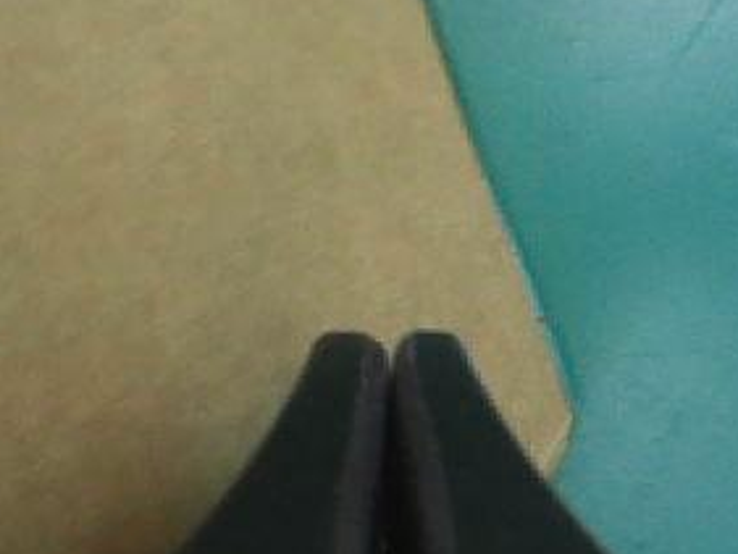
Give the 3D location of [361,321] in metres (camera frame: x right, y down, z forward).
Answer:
(-0.001, 0.006, 0.173)

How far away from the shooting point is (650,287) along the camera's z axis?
0.252 metres

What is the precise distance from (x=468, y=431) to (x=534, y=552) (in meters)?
0.016

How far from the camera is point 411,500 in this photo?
95 mm

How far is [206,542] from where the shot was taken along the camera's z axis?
0.087m

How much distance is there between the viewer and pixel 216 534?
0.087m

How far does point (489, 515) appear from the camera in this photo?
9.0 cm

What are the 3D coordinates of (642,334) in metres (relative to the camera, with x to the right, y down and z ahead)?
(0.053, 0.011, 0.254)

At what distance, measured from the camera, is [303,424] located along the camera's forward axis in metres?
0.102

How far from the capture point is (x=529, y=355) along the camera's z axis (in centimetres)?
24.5

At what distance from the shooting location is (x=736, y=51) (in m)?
0.238

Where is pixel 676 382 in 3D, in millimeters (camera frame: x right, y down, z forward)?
(59, 20, 254)

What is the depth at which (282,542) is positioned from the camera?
0.086 m

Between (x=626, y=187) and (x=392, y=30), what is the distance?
57 mm
